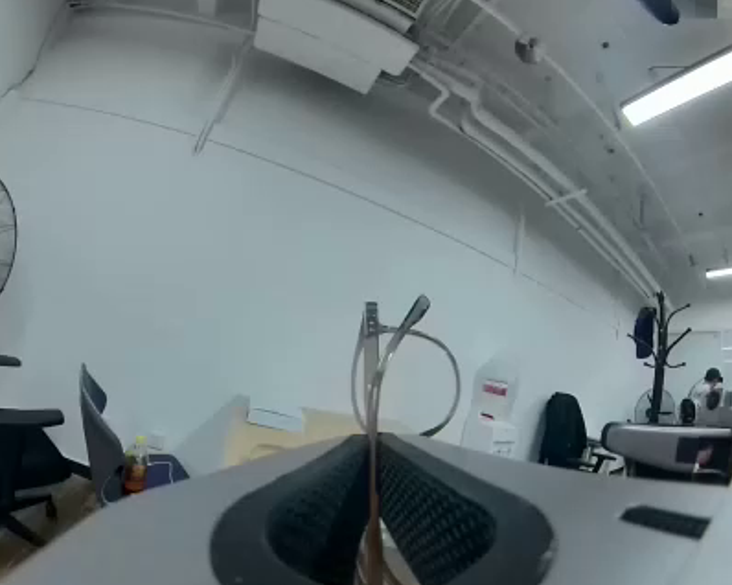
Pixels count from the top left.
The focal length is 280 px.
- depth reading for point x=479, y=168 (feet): 7.4
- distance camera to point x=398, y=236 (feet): 6.1
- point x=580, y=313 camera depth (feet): 8.6
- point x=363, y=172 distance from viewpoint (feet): 5.9
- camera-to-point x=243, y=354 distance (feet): 4.6
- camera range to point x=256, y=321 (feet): 4.8
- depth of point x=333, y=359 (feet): 5.2
